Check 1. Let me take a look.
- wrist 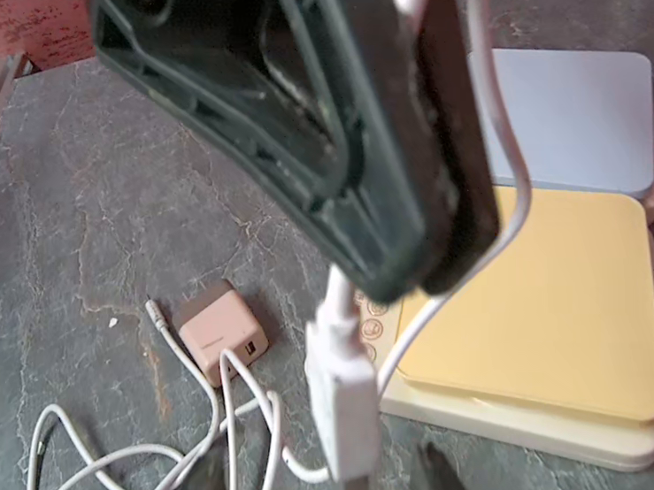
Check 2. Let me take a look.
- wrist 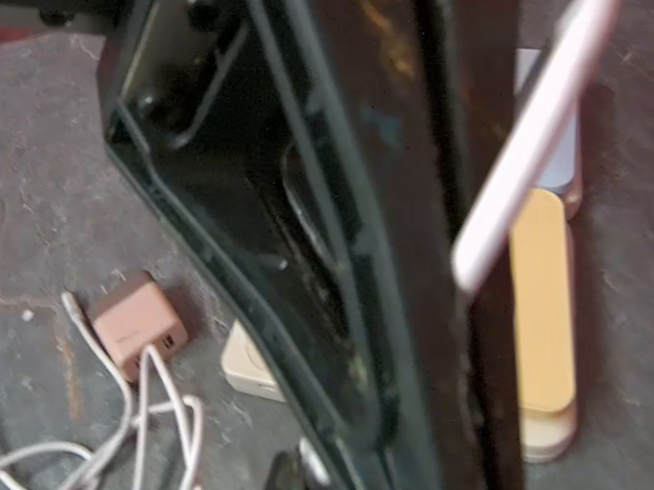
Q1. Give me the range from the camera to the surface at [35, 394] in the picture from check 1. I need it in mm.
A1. 388

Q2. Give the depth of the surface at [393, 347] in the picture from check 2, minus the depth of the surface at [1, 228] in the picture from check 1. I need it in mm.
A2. -422

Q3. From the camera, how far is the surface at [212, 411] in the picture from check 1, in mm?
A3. 358

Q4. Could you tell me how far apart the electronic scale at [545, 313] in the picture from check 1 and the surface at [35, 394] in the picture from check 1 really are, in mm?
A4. 310

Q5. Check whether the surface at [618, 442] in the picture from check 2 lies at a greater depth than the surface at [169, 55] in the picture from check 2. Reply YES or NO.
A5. YES

